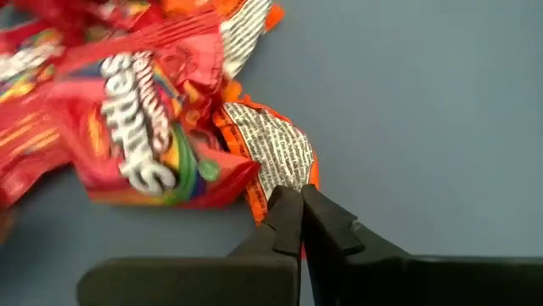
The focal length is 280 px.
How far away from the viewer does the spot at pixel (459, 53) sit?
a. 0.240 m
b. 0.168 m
b
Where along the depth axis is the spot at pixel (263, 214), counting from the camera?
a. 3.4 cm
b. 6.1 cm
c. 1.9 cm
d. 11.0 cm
d
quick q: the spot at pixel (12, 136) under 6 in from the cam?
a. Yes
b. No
a
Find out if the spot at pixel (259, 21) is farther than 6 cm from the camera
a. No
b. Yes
b
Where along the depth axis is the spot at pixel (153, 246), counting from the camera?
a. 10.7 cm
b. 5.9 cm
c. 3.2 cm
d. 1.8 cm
a
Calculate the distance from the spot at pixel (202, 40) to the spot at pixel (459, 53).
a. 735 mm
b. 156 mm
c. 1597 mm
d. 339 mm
b
